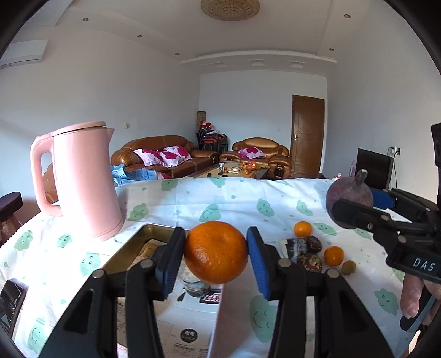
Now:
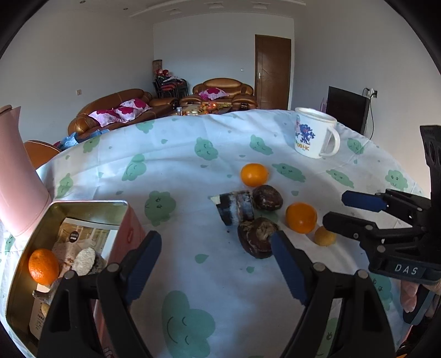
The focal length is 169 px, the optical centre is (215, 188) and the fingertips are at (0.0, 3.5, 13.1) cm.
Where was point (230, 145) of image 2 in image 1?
[282, 206]
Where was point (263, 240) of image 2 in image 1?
[313, 265]
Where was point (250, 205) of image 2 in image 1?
[305, 245]
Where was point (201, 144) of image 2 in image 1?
[261, 204]
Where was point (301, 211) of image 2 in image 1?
[334, 251]
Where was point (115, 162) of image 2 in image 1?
[192, 206]
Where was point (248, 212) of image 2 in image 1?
[304, 250]
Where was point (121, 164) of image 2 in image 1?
[197, 208]
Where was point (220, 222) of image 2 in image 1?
[285, 256]
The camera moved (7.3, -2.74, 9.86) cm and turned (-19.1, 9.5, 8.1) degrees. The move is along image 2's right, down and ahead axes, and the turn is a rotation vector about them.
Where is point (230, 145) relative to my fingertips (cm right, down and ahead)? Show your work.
Same point in image 1: (282, 206)
Lens distortion: too large to triangulate
Depth ≈ 35.2 cm
Right of the camera ≈ 3.1 cm
Down from the camera ≈ -9.2 cm
Offset = (right, down, depth) - fingertips = (3.1, -9.2, 35.2) - (0.0, 3.5, 13.1) = (3.1, -12.7, 22.1) cm
Is that point where the fingertips would close? no
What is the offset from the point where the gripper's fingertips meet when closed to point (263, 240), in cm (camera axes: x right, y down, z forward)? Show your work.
Same point in image 1: (313, 265)
Lens distortion: too large to triangulate
Depth ≈ 14.7 cm
Right of the camera ≈ 4.4 cm
Down from the camera ≈ 4.8 cm
Offset = (right, down, depth) - fingertips = (4.4, 4.8, 14.7) - (0.0, 3.5, 13.1) = (4.4, 1.3, 1.6) cm
Is that point where the fingertips would close? maybe
